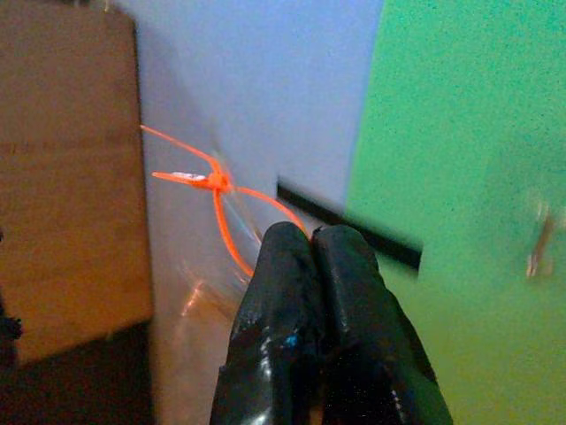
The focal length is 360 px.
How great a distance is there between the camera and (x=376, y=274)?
7.4 cm

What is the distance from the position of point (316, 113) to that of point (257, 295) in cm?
16.8

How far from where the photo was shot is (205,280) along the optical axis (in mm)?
366

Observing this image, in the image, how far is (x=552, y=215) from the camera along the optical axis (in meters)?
0.137

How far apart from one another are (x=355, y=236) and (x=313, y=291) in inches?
0.92

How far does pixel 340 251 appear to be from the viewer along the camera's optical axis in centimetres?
7.8

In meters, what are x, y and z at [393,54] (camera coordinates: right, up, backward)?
(0.053, 0.075, -0.174)

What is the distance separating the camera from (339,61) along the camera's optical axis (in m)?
0.197

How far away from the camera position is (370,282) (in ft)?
0.228

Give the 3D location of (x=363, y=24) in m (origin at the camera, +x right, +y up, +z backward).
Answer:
(0.041, 0.095, -0.183)

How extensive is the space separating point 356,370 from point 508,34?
0.147 m

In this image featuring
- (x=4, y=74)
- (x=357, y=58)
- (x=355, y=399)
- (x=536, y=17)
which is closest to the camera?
(x=355, y=399)

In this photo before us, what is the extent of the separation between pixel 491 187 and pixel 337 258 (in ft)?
0.358

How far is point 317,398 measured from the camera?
6.1 cm

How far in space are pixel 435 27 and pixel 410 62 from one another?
1.7 centimetres

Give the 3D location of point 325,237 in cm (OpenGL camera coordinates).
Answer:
(1.0, -0.7, -8.6)

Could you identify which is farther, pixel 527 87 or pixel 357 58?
pixel 357 58

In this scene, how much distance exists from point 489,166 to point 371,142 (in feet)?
0.192

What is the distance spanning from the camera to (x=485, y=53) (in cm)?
14.6

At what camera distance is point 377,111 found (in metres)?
0.184

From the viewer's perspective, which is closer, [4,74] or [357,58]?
[357,58]

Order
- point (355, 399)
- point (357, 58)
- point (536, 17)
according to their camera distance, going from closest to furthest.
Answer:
point (355, 399)
point (536, 17)
point (357, 58)
